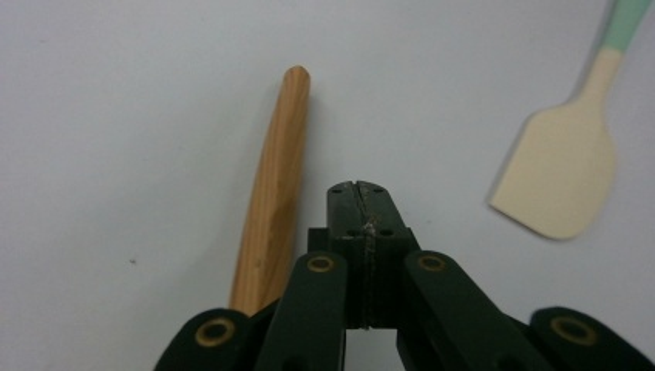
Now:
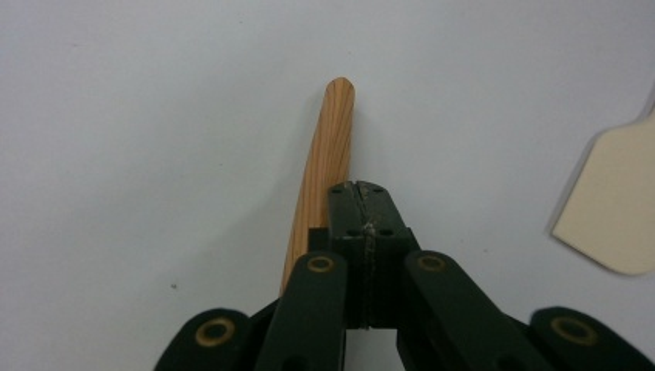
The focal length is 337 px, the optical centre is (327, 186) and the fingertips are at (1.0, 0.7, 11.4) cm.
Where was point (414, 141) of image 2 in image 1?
[365, 123]
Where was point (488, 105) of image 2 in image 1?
[432, 91]
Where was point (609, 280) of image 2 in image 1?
[541, 245]
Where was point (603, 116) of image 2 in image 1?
[536, 99]
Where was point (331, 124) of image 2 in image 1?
[285, 107]
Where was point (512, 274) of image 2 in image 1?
[453, 242]
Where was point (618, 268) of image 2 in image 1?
[549, 233]
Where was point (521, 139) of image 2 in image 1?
[462, 121]
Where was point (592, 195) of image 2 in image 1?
[526, 169]
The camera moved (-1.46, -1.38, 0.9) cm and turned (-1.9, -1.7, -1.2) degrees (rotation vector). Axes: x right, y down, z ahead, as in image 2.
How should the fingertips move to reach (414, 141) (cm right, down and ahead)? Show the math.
Match in image 1: (365, 123)
Lens distortion: small
Without the rotation = (365, 123) rotated by (1.9, 1.7, 1.2) degrees = (377, 112)
Shift in x = 377 − 414 = -37 px
Pixels from centre = 377 − 327 = 50 px
Depth = (focal length × move right − pixels from centre × move ahead) ÷ shift = (337 × (-1.46) − 50 × 0.9) ÷ (-37) = (-492.02 − 45) ÷ (-37) = -537.02 ÷ (-37) = 14.5 cm
Right of the camera = (x − centre x) × depth ÷ focal length = (414 − 327) × 14.5 ÷ 337 = 3.7 cm
Down from the camera = (y − centre y) × depth ÷ focal length = (141 − 186) × 14.5 ÷ 337 = -1.9 cm
From the fingertips = (right, down, depth) − fingertips = (3.7, -1.9, 14.5) − (1.0, 0.7, 11.4) = (2.7, -2.6, 3.1) cm
Between the fingers? no
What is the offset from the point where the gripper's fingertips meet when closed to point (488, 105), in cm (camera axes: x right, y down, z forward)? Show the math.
Match in image 1: (432, 91)
Lens distortion: small
Without the rotation = (432, 91) rotated by (1.9, 1.7, 1.2) degrees = (446, 80)
Shift in x = 446 − 488 = -42 px
Pixels from centre = 446 − 327 = 119 px
Depth = (focal length × move right − pixels from centre × move ahead) ÷ shift = (337 × (-1.46) − 119 × 0.9) ÷ (-42) = (-492.02 − 107.1) ÷ (-42) = -599.12 ÷ (-42) = 14.3 cm
Right of the camera = (x − centre x) × depth ÷ focal length = (488 − 327) × 14.3 ÷ 337 = 6.8 cm
Down from the camera = (y − centre y) × depth ÷ focal length = (105 − 186) × 14.3 ÷ 337 = -3.4 cm
From the fingertips = (right, down, depth) − fingertips = (6.8, -3.4, 14.3) − (1.0, 0.7, 11.4) = (5.8, -4.1, 2.9) cm
Between the fingers? no
